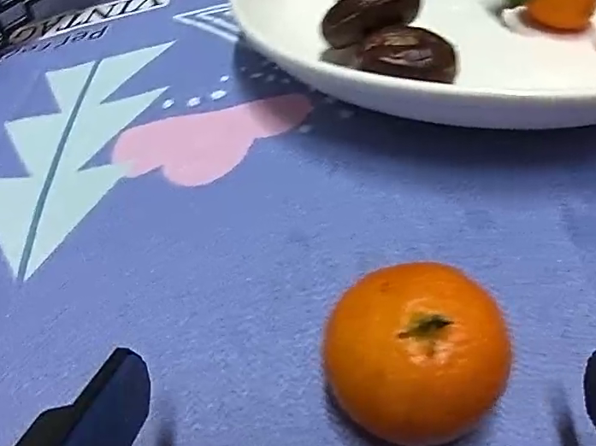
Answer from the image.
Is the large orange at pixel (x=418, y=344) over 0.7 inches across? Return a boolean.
True
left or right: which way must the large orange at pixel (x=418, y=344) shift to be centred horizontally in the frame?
Left.
